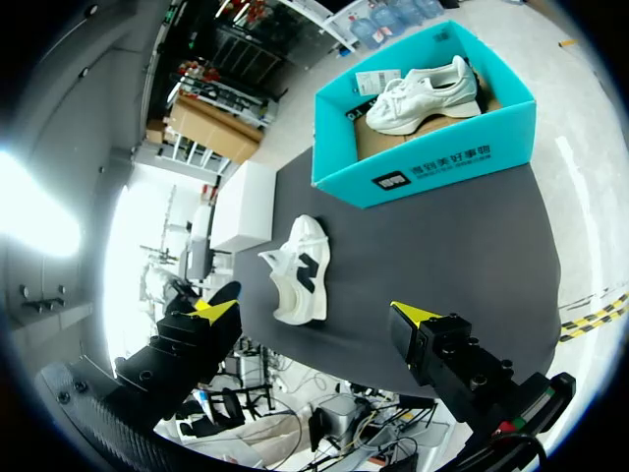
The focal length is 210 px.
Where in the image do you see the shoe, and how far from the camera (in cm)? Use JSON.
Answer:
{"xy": [299, 270], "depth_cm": 48.9}

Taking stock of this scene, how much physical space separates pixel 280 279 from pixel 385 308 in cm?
26.3

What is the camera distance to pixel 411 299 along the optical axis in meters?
0.35

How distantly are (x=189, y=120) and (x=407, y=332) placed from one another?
150.42 inches

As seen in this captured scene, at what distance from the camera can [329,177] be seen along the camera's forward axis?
34.4 cm

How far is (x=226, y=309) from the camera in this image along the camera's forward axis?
95mm

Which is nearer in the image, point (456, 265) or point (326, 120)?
point (456, 265)

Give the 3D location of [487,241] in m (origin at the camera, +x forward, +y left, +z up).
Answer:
(0.258, -0.289, -0.017)

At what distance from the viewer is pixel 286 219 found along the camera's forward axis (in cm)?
71.7

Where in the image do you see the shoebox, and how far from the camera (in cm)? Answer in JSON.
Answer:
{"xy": [431, 172], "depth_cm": 29.7}

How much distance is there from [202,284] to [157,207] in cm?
211.4

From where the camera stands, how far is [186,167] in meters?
4.22

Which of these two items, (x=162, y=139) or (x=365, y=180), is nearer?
(x=365, y=180)

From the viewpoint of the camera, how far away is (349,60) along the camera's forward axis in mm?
1925

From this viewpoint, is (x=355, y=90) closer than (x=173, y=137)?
Yes

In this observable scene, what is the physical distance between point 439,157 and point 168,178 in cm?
536.5

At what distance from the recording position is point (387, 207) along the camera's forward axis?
428mm

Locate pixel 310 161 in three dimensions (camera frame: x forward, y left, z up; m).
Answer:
(0.681, 0.017, 0.237)

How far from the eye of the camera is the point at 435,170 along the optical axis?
0.29m
